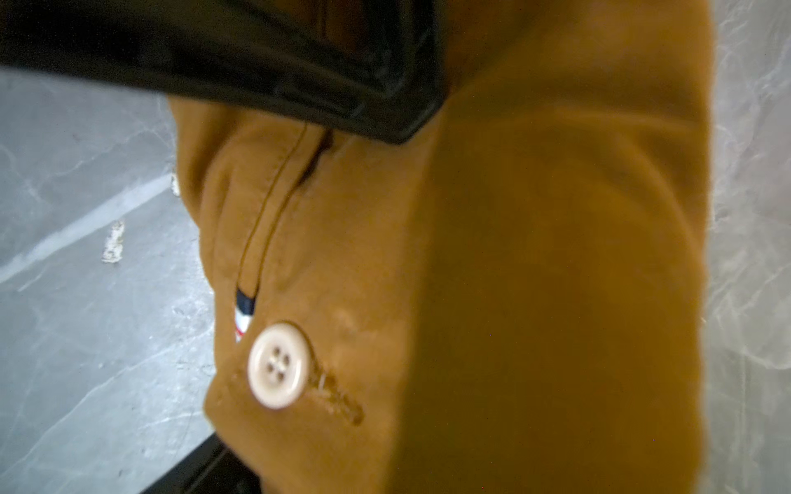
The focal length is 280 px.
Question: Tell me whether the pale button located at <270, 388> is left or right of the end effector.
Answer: Left, judging by the image.

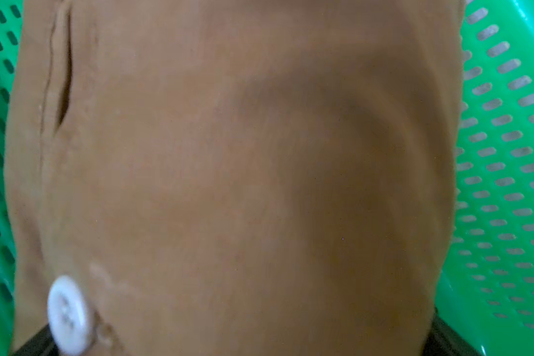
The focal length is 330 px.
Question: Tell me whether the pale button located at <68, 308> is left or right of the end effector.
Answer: Left, judging by the image.

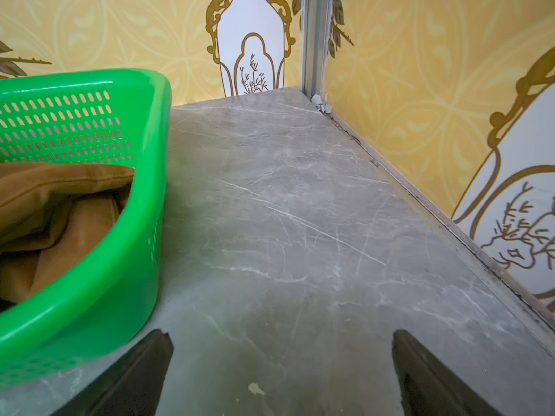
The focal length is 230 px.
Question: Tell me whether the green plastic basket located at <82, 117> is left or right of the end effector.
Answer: Left, judging by the image.

